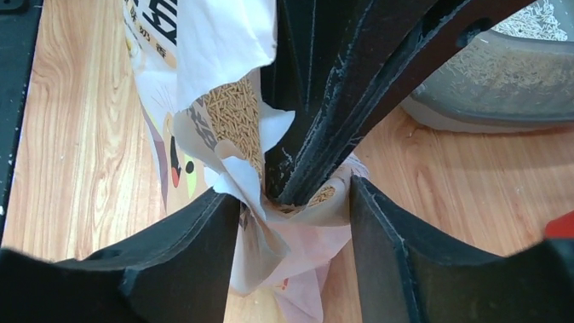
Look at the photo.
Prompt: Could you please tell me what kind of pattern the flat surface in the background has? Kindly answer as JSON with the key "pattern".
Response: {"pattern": "wood grain"}

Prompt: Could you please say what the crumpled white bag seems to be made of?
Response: Thin, flexible plastic

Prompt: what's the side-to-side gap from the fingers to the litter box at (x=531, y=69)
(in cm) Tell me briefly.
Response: It's 17.4 cm right.

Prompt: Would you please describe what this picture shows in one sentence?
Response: Two dark gripper fingers are at a crumpled, mostly white bag of tan pellets with a black object pushed into it, above a light wooden surface with a grey container at the upper right.

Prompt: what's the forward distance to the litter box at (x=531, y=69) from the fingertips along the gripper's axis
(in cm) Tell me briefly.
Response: 12.3 cm ahead.

